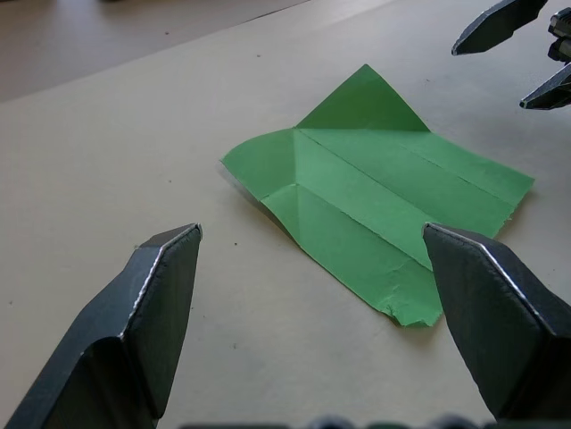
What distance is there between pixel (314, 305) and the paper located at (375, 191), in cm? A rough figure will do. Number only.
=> 8
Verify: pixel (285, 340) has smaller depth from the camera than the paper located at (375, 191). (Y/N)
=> Y.
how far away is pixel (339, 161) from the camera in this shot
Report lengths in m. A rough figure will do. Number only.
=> 0.22
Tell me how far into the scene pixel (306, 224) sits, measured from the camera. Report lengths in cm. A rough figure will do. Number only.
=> 19
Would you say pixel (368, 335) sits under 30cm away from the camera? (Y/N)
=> Y.
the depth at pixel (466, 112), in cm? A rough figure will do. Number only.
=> 25
